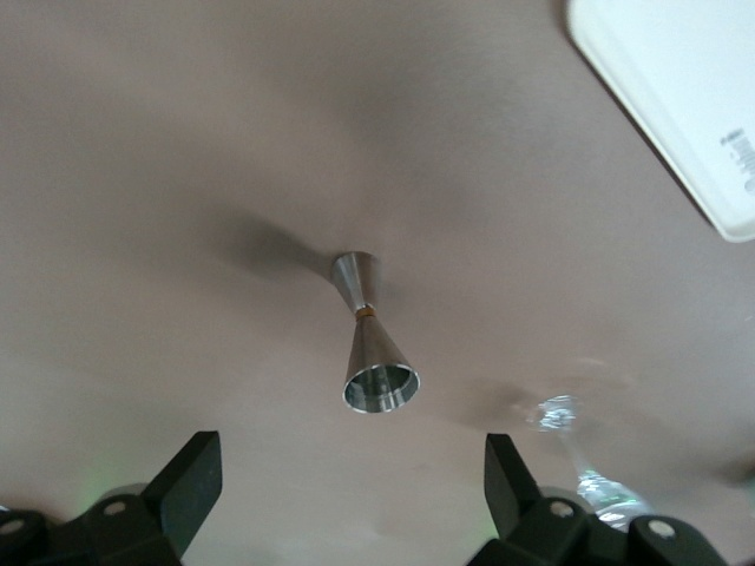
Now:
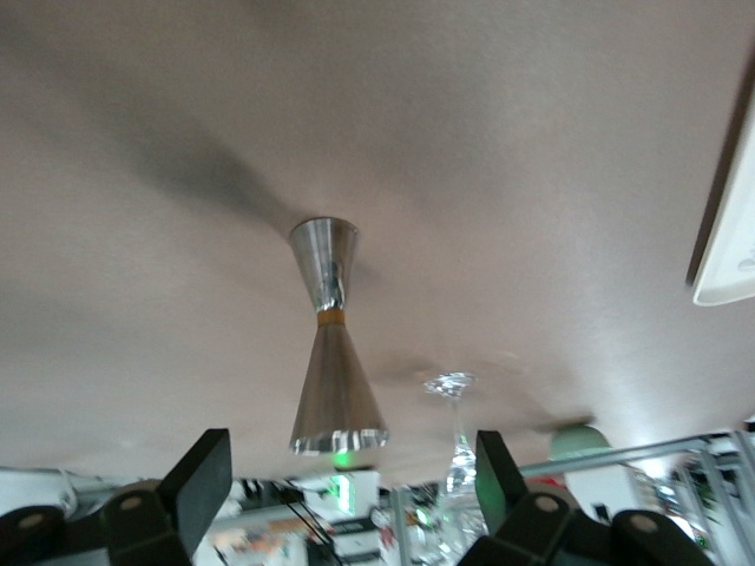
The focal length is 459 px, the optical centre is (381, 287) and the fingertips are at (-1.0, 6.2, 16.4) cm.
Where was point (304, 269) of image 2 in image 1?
[344, 292]
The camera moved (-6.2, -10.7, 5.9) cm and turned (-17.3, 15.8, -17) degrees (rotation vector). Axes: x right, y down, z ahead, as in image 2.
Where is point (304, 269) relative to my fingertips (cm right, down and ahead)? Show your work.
Same point in image 1: (344, 292)
Lens distortion: small
Corrected for the turn = (344, 292) rotated by (17.3, -15.8, 17) degrees = (228, 113)
Disparity in y = 113 - 269 = -156 px
Pixels from centre = 113 - 287 = -174 px
Depth = (focal length · move down - pixels from centre · move ahead) / disparity = (459 · (-10.7) - (-174) · 5.9) / (-156) = (-4911.3 - (-1026.6)) / (-156) = -3884.7 / (-156) = 24.9 cm
Right of the camera = (x - centre x) · depth / focal length = (304 - 381) · 24.9 / 459 = -4.2 cm
Down from the camera = (y - centre y) · depth / focal length = (269 - 287) · 24.9 / 459 = -1.0 cm
From the fingertips = (right, down, depth) - fingertips = (-4.2, -1.0, 24.9) - (-1.0, 6.2, 16.4) = (-3.2, -7.2, 8.5) cm
Between the fingers? no
